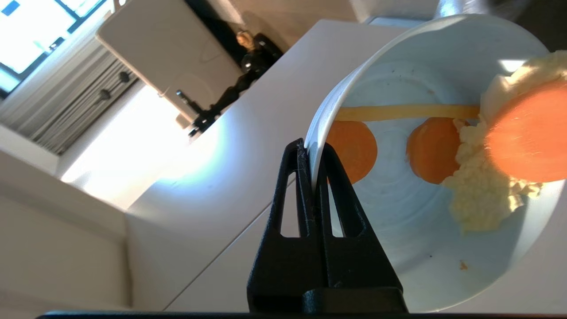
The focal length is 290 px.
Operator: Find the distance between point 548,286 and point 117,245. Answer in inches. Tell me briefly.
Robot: approx 28.3 inches
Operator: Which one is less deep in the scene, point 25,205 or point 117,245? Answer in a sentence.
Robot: It looks like point 25,205 is nearer.
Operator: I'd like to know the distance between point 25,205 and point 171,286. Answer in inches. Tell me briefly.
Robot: Around 12.4 inches, point to point.
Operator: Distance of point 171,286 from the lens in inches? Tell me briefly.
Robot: 19.0 inches from the camera.
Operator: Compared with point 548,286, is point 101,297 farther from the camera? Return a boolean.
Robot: True
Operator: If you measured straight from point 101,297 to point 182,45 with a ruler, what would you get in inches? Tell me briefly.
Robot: approx 67.9 inches
